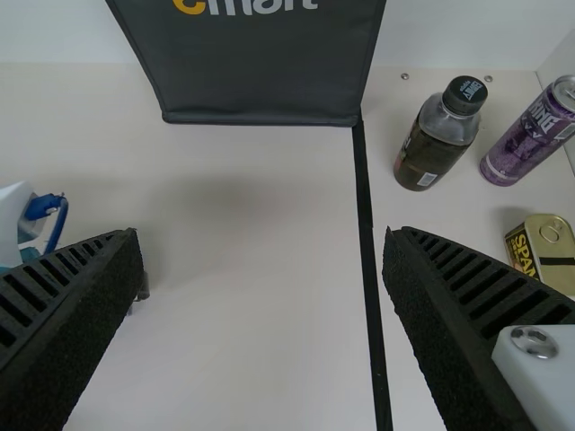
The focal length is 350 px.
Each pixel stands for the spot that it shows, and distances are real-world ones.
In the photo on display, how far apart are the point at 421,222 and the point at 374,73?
278 millimetres

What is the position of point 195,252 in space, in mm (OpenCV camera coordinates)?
(-119, 49, 455)

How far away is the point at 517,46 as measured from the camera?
1.851 ft

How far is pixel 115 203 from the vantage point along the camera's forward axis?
1.586ft

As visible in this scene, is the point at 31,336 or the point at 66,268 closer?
the point at 31,336

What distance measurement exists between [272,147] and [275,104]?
0.062 metres

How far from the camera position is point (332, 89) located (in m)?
0.483

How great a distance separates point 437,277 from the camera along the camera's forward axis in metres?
0.086

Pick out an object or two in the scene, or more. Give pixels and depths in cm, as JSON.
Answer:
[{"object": "bottle", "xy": [437, 139], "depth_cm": 39.4}, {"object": "yellow tin", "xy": [548, 247], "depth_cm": 41.6}, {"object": "purple can", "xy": [535, 130], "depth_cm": 40.6}]

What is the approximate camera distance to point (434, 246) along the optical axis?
98mm

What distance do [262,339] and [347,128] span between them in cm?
33.0

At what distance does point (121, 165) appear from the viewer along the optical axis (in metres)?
0.509

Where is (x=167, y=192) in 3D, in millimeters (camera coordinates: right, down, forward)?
(-168, -31, 491)

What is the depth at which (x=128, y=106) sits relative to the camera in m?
0.556

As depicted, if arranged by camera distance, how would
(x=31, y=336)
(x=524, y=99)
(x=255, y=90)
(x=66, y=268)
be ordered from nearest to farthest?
(x=31, y=336) < (x=66, y=268) < (x=255, y=90) < (x=524, y=99)

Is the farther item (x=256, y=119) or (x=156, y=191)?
(x=256, y=119)

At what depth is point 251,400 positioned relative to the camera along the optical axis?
1.259ft

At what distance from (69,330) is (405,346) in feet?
1.325
